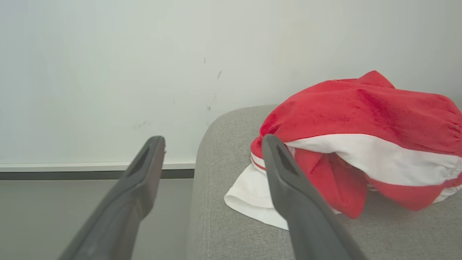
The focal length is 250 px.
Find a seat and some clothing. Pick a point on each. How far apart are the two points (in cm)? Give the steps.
Seat: pixel (430, 252), depth ≈ 20.9 cm
Clothing: pixel (367, 138), depth ≈ 21.4 cm
Gap in the image plane ≈ 11.6 cm
Depth gap = 21.4 − 20.9 = 0.5 cm
Straight-line distance = √(gap in the image plane² + depth gap²) = √(11.6² + 0.5²) = 11.6 cm
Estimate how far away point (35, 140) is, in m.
0.707
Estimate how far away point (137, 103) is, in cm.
63.0
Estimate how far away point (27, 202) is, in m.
0.729
